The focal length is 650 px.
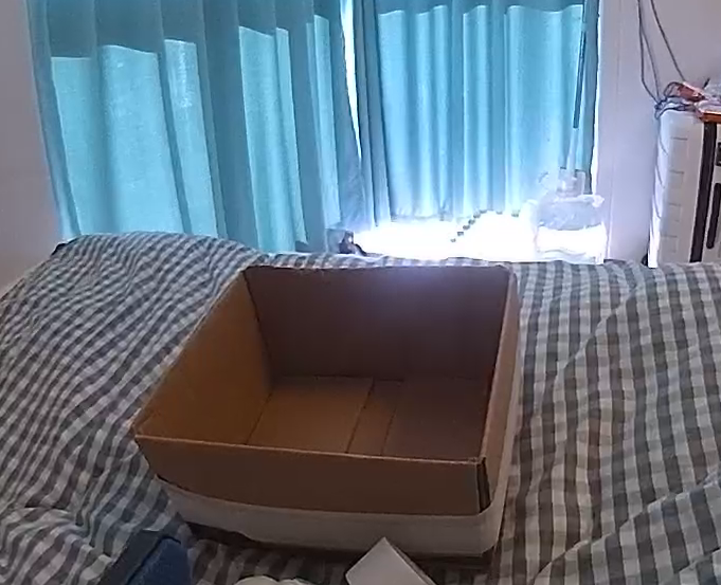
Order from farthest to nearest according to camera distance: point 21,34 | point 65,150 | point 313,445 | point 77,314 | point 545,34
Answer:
point 545,34 → point 65,150 → point 21,34 → point 77,314 → point 313,445

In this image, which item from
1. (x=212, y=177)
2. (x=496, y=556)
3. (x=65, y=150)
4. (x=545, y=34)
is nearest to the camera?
(x=496, y=556)

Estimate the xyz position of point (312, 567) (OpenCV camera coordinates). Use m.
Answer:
(-0.037, 0.185, 0.417)

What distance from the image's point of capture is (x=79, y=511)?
1.568 ft

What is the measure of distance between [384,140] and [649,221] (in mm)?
1058

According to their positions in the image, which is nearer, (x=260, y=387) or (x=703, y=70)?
(x=260, y=387)

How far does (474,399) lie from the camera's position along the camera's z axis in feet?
1.722

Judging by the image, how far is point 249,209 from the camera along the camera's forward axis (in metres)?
1.955

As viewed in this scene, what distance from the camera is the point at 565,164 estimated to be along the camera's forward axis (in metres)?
2.388

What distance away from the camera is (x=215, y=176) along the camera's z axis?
177.9 cm

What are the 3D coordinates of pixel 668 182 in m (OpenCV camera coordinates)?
(0.973, -0.372, 1.917)

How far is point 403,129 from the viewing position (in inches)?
98.55

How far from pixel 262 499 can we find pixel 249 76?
1691mm

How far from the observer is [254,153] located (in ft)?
6.399

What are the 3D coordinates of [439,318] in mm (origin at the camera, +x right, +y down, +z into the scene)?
(63, 21, 519)

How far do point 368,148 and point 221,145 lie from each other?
2.620ft

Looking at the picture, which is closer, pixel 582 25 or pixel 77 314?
pixel 77 314

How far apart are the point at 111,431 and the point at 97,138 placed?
3.215ft

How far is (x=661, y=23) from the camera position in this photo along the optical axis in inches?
79.90

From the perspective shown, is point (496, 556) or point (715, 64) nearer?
point (496, 556)

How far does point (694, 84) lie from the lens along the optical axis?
205.4 centimetres

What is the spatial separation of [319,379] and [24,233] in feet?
2.424

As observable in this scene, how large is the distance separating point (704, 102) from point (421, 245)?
3.690 feet
